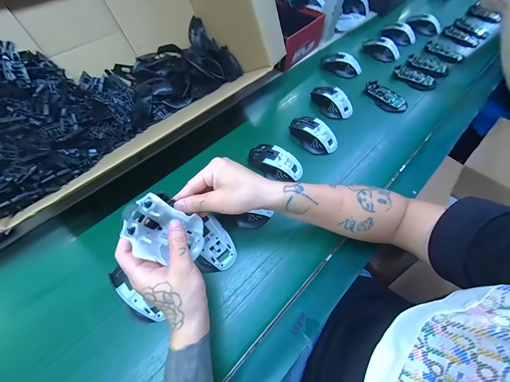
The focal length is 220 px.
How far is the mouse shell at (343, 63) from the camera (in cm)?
61.4
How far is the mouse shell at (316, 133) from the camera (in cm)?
48.7
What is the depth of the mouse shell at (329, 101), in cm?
54.0
